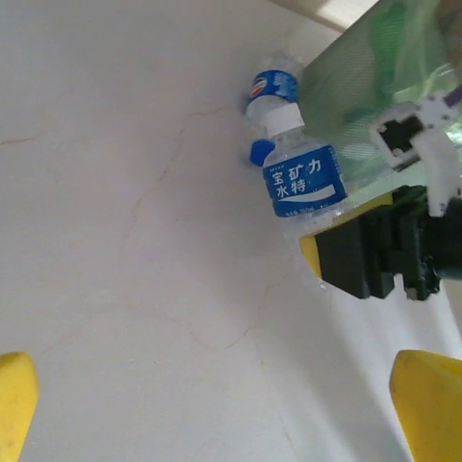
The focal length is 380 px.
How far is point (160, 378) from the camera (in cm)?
31.2
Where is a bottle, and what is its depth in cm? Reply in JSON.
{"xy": [275, 82], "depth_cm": 44.1}
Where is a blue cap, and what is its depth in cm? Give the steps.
Position in the image: (256, 156)
Opposite edges: (252, 162), (267, 139)
Size in pixels = sqrt((267 - 252)^2 + (162 - 139)^2) = 27 px
True size: about 3.1 cm
Depth = focal length * true size / size in pixels = 380 * 3.1 / 27 = 43.6 cm
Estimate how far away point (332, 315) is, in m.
0.46
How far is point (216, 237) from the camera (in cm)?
38.8
